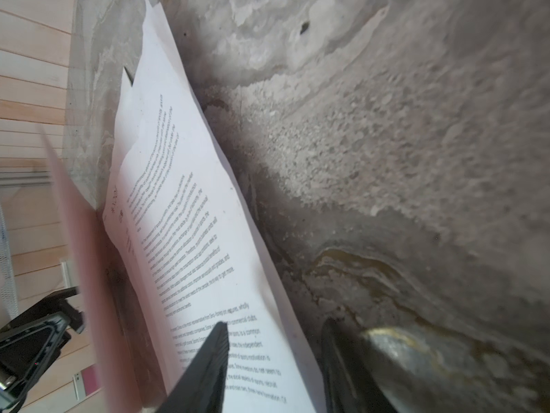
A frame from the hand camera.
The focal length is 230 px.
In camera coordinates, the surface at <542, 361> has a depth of 57 millimeters.
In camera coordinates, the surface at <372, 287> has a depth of 83 millimeters.
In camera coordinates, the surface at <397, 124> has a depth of 70 millimeters.
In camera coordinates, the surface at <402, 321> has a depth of 78 millimeters.
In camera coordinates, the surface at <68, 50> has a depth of 408 millimeters.
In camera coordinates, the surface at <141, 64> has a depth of 169 millimeters.
